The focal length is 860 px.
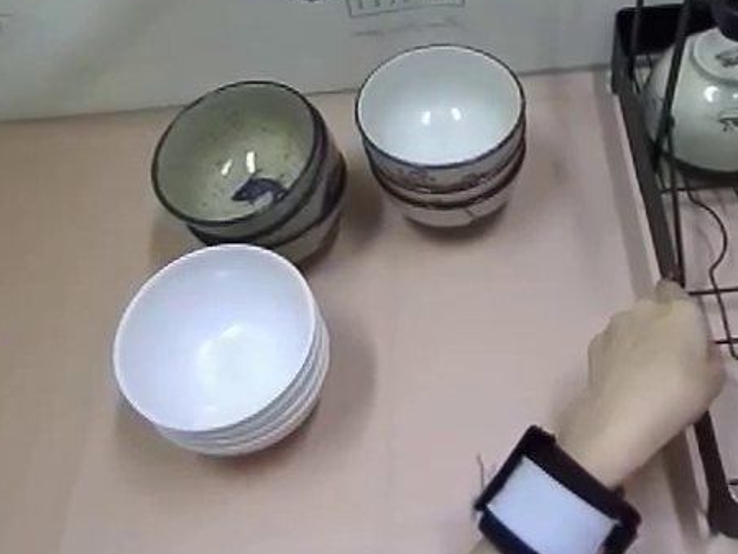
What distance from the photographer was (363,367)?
0.60 meters

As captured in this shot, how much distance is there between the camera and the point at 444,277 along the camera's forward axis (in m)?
0.63

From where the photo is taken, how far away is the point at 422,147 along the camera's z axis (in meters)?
0.60

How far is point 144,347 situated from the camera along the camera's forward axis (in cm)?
52.5

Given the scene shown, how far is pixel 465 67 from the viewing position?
0.59 metres

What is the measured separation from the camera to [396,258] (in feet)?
2.13

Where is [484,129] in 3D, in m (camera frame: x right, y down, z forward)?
(0.080, -0.103, 0.594)

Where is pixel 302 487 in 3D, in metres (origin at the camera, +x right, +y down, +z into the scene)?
(-0.038, 0.127, 0.563)

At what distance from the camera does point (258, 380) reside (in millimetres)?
518

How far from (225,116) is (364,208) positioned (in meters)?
0.12

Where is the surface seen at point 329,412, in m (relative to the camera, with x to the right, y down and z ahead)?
(-0.023, 0.087, 0.591)

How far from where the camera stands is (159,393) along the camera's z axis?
520 mm

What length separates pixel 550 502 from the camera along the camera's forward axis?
413 millimetres
